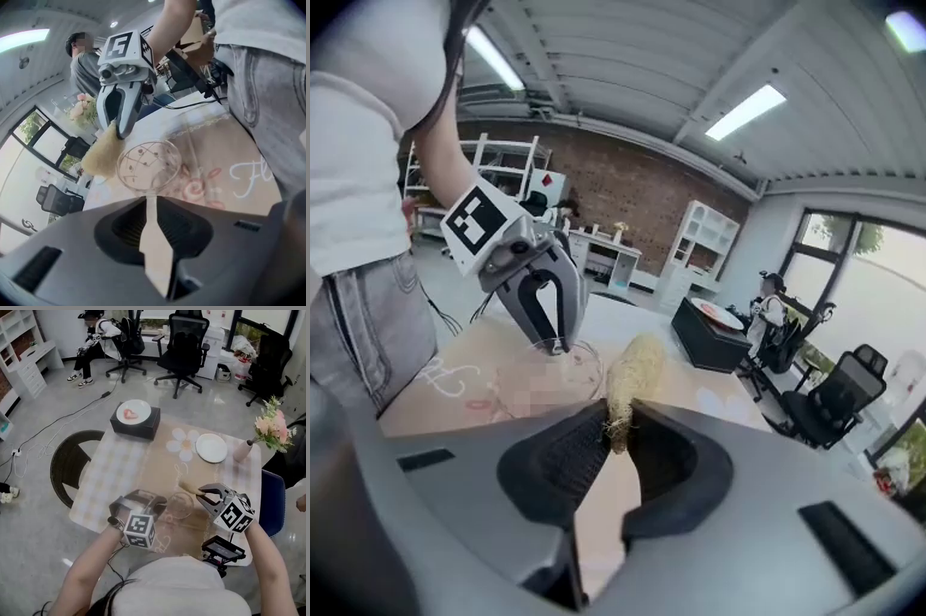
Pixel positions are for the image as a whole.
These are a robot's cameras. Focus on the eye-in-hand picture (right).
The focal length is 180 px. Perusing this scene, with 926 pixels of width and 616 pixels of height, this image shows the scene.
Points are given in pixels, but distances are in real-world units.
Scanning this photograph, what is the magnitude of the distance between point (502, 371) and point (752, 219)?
3947 mm

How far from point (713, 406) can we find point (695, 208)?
3.19m

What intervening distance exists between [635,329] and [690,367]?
0.539ft

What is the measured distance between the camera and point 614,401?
9.9 cm

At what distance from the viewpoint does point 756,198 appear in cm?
244.6

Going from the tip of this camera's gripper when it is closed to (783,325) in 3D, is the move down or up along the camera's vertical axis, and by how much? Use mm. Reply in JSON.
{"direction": "down", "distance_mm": 109}

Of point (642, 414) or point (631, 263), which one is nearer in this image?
point (642, 414)

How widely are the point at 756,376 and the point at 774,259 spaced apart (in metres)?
1.73

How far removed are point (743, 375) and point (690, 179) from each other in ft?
10.08

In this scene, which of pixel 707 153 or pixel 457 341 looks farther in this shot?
pixel 707 153

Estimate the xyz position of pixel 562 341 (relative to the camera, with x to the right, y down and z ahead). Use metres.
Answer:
(-0.060, 0.035, 0.188)

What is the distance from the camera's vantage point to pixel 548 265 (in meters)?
0.18

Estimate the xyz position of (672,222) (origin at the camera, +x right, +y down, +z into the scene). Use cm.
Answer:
(94.2, -149.6, 291.0)

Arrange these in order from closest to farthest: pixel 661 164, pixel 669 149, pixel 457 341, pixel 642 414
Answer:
pixel 642 414 < pixel 457 341 < pixel 669 149 < pixel 661 164

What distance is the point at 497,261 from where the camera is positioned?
0.17 metres

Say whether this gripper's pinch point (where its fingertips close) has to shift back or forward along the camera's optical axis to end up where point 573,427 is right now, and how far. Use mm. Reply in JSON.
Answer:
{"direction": "back", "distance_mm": 37}

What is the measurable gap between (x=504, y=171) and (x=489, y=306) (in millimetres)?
3010

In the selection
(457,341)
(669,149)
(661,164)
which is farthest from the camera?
(661,164)

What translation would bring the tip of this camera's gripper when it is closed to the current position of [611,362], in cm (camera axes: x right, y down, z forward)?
(-0.7, 4.4, 21.4)

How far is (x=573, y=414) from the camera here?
8.4 cm

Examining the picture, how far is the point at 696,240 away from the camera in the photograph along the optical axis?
289.7 centimetres

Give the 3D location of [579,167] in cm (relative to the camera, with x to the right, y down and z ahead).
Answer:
(-64.6, -229.7, 252.8)

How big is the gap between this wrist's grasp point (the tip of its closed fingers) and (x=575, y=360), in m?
0.10

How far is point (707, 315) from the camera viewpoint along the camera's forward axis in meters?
0.41

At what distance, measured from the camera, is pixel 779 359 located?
135.1 cm

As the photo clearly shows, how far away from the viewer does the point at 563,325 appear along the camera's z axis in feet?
0.62
